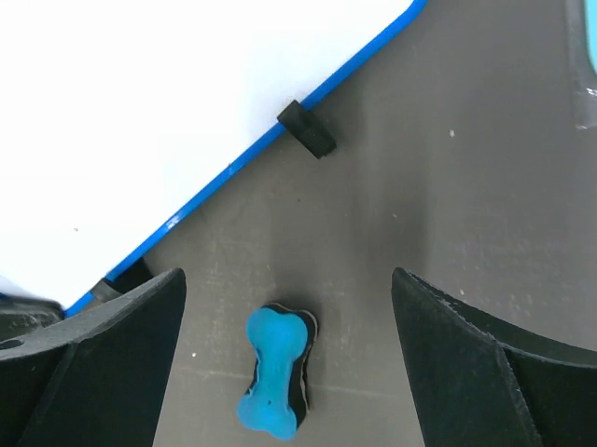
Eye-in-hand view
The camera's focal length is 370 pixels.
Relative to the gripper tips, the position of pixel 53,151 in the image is higher.
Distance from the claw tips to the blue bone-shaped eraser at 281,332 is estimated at 0.060 metres.
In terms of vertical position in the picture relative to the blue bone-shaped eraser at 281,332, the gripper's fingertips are further up.
